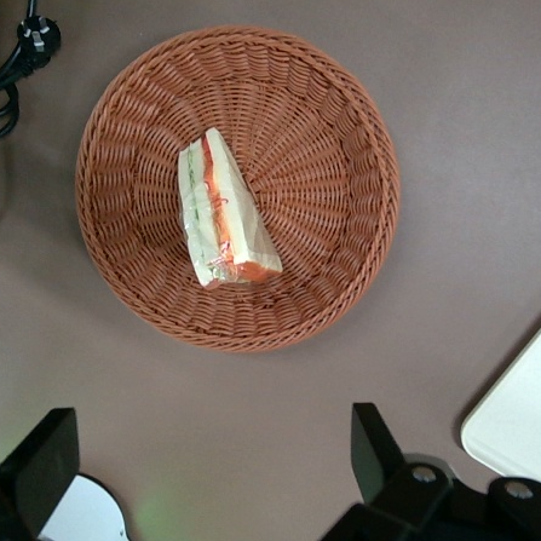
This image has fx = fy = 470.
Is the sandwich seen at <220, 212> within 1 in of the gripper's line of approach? no
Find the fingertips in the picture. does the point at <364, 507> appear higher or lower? lower
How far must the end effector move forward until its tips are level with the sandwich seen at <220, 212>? 9.1 in
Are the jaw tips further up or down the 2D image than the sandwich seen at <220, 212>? down
